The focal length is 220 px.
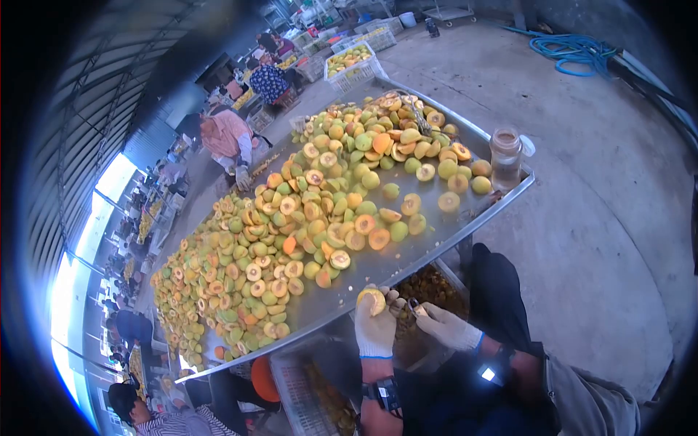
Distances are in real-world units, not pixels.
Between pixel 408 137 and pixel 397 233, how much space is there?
348mm

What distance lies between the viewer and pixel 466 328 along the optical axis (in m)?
0.373

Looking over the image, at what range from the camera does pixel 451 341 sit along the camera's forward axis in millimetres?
364

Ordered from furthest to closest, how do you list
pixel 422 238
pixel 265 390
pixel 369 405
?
pixel 265 390 > pixel 422 238 > pixel 369 405

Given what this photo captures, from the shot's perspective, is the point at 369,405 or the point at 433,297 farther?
the point at 433,297

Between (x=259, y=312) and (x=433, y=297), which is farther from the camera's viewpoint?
(x=433, y=297)

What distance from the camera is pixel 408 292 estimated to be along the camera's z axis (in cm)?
91.7

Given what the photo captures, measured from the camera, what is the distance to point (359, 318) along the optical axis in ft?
1.406

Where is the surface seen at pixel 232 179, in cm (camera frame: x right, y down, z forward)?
(-108.3, -35.8, 150.5)

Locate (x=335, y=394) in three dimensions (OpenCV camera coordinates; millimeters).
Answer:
(-172, 851, 873)

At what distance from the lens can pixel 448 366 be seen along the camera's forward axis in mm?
466

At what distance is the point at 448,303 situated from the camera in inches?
30.11

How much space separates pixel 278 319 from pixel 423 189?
25.91 inches

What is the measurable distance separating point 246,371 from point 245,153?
138.0 centimetres

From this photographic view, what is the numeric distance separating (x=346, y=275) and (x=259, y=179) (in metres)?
1.021

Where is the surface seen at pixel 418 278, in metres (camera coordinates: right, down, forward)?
(0.208, 0.229, 0.915)

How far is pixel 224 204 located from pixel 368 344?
1226 mm

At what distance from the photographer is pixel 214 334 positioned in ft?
2.739

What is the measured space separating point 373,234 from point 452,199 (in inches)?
9.82

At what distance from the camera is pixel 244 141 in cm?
130.6

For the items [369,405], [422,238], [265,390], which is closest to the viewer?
[369,405]

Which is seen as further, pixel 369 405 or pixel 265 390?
pixel 265 390

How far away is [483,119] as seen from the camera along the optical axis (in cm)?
125.3
